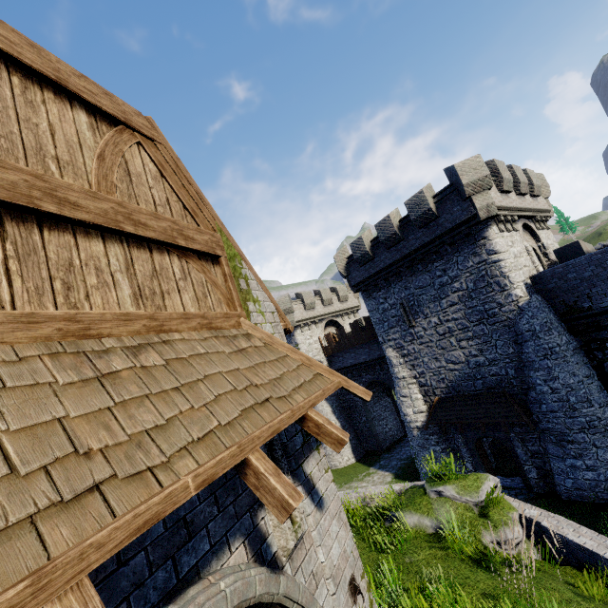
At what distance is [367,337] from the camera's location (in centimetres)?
2684

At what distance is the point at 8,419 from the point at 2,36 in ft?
11.2

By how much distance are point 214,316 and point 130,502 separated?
2.38m

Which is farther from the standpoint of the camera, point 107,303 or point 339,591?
point 339,591

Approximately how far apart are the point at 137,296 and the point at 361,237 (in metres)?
19.3

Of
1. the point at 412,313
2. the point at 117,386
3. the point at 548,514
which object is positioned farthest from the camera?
the point at 412,313

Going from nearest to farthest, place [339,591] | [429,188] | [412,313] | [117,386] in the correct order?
[117,386] → [339,591] → [429,188] → [412,313]

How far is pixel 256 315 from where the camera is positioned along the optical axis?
15.2 ft

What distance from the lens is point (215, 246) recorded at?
438cm

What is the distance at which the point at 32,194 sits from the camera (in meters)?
2.43

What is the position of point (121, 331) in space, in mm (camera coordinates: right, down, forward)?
(-1584, 234, 2633)

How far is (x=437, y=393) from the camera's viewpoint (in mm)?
19500

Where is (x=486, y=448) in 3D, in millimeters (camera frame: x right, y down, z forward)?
(11721, 9286, 19484)

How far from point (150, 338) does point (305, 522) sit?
119 inches

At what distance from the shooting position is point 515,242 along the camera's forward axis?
16.7 metres

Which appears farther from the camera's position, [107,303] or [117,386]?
[107,303]

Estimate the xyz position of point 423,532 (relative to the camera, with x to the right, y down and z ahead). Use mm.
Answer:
(3015, 5778, 7688)

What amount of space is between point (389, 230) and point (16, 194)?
61.6ft

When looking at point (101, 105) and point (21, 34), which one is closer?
point (21, 34)

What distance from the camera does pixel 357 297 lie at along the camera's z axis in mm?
36656

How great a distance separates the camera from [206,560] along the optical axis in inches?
101

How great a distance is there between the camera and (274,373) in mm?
3564

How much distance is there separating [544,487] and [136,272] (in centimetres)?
2107
